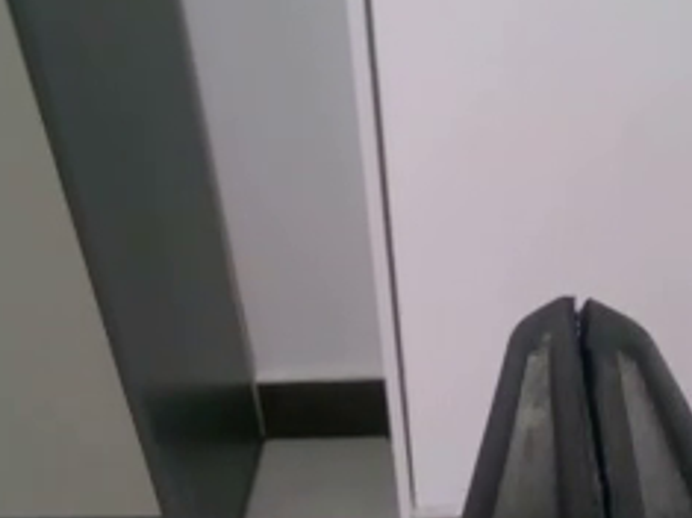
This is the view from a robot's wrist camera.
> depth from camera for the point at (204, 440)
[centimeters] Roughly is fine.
About 83 cm from the camera.
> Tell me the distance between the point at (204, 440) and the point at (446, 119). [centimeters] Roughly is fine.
About 38 cm apart.
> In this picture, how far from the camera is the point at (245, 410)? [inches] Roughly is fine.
About 38 in.
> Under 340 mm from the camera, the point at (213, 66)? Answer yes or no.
No.
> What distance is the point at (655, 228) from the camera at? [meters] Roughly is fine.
Approximately 0.59 m.
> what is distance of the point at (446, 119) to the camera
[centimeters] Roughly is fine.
Depth: 57 cm.
